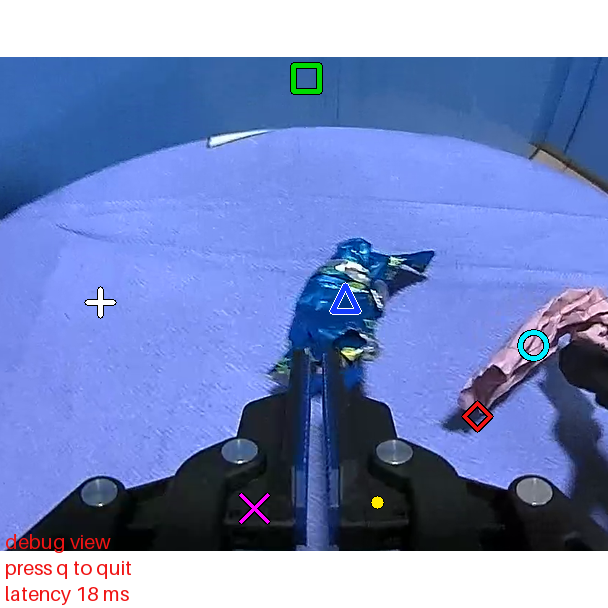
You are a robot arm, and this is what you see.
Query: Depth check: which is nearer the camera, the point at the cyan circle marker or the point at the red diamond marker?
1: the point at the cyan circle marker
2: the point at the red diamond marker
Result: 1
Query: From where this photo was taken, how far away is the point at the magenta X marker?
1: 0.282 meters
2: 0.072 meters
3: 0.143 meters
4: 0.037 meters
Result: 2
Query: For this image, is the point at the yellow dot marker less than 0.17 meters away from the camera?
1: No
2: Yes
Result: 2
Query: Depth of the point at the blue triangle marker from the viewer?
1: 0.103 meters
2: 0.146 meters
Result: 2
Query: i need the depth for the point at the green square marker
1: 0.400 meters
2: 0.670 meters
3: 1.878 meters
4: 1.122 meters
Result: 1
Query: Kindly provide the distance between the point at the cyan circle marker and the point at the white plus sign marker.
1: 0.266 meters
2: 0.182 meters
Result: 2
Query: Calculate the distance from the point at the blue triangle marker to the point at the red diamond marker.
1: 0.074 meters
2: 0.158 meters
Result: 1
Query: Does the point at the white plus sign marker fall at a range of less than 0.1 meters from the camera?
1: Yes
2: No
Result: 2
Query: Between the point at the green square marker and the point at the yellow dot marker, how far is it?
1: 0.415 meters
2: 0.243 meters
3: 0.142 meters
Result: 1
